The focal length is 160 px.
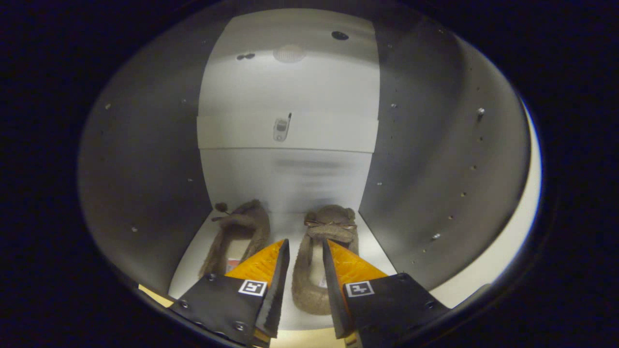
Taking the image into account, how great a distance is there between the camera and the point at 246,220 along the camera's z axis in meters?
0.189

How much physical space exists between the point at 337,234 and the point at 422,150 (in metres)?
0.160

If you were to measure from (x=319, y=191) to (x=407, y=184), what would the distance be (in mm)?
178

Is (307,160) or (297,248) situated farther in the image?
(307,160)

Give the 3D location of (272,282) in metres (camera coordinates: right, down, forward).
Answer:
(-0.025, 0.069, 0.073)

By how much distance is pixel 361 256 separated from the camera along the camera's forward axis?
217 mm

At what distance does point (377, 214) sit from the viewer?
26.7 centimetres

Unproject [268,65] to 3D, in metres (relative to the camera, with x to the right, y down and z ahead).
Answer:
(-0.082, -0.238, 0.201)

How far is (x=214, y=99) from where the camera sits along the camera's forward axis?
213 mm

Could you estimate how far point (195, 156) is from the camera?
9.35 inches

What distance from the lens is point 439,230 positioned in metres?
0.120

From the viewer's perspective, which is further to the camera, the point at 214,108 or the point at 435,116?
the point at 214,108

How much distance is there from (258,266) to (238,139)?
9.64 inches

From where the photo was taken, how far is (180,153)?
0.187 meters

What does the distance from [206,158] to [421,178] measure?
0.360m

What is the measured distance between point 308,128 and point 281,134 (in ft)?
0.161

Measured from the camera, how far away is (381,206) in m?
0.259

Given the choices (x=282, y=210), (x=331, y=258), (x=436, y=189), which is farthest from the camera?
(x=282, y=210)

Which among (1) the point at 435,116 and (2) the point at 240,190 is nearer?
(1) the point at 435,116

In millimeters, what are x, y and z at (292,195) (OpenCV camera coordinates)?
(-44, 36, 321)

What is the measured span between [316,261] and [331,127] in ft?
0.836

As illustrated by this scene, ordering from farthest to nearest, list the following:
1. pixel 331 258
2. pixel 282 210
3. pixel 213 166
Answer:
1. pixel 282 210
2. pixel 213 166
3. pixel 331 258

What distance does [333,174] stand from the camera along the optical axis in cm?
30.9
